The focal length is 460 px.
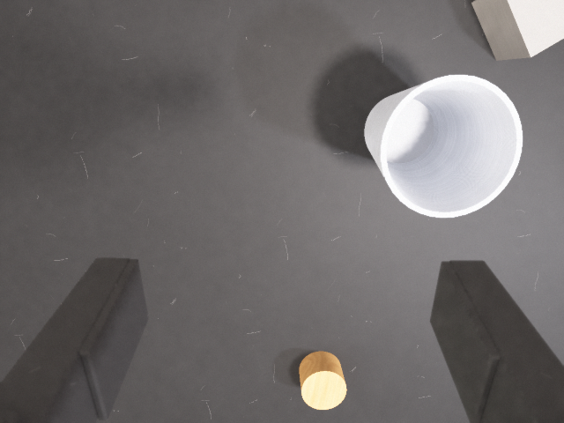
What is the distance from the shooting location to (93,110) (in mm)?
330

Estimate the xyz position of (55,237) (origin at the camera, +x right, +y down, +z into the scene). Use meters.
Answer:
(-0.177, 0.020, 0.356)

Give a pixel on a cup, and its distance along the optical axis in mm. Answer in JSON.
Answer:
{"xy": [446, 144], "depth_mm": 320}

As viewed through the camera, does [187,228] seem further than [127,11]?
Yes

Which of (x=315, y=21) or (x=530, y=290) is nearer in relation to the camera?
(x=315, y=21)

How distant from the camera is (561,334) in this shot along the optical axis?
39.5 cm

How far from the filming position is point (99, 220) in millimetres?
353

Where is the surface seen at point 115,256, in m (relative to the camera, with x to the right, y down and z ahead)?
(-0.132, 0.035, 0.361)

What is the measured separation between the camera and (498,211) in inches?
14.25

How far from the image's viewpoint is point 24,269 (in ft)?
1.187

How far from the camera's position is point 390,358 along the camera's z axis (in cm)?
39.5

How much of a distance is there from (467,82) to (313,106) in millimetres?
121

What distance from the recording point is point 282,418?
409 millimetres

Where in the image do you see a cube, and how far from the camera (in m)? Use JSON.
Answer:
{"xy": [520, 25], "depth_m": 0.282}

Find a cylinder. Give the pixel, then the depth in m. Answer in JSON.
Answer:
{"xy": [322, 381], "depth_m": 0.367}

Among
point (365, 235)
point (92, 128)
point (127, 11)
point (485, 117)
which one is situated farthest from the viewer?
point (365, 235)

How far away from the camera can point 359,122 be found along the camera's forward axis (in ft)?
1.113

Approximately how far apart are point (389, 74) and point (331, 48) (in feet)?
0.151

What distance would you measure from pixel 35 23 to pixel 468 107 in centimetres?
29.3

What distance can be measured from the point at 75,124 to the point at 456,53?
0.920 ft
